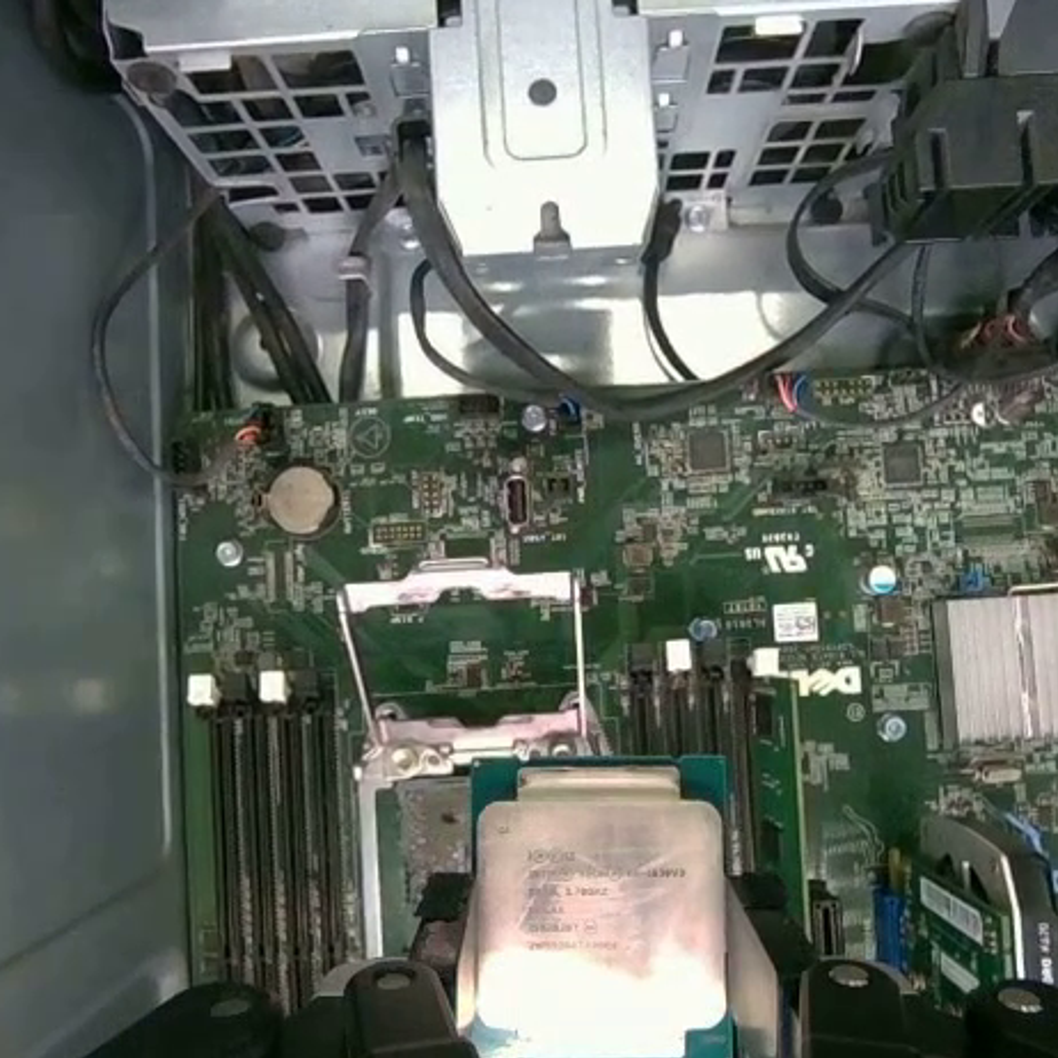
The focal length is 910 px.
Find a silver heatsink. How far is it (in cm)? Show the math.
Location: (1020, 658)
Edge pixels: (1015, 597), (1028, 743)
Apparent size = sqrt((1028 - 1015)^2 + (743 - 597)^2) = 147 px
Physical size: about 4.2 cm
Distance = focal length * physical size / apparent size = 910 * 4.2 / 147 = 26.0 cm
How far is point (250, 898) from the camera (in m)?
0.27
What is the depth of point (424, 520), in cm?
27.4
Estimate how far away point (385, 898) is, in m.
0.26
